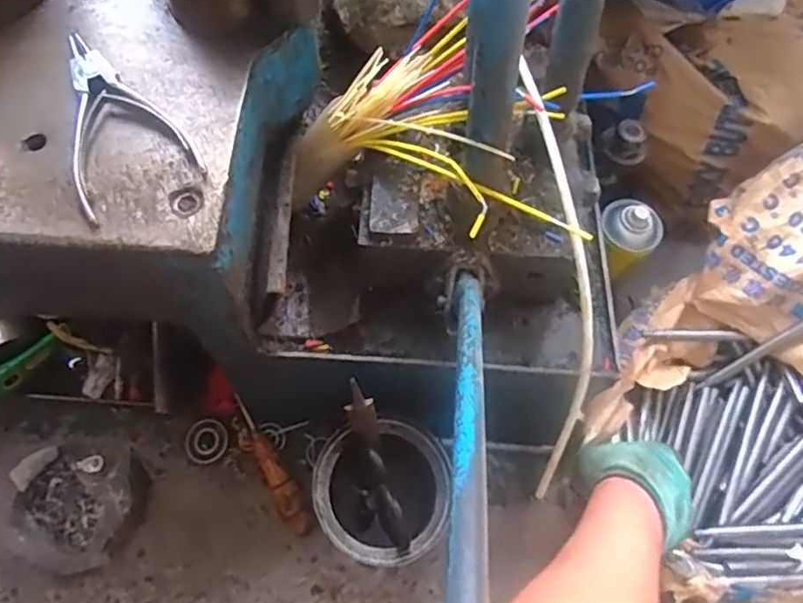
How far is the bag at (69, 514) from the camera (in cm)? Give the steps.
Edges: (10, 506), (146, 506)
Real size across the line of sight ≈ 13.9 cm
Apparent size = 146 - 10 = 136 px
Focal length ≈ 640 px
Depth = focal length × real size / apparent size = 640 × 13.9 / 136 = 65.4 cm
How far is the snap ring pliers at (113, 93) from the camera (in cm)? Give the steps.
Edges: (92, 47), (93, 229)
Real size across the line of sight ≈ 10.9 cm
Apparent size = √((93 - 92)² + (229 - 47)²) = 182 px
Depth = focal length × real size / apparent size = 640 × 10.9 / 182 = 38.3 cm
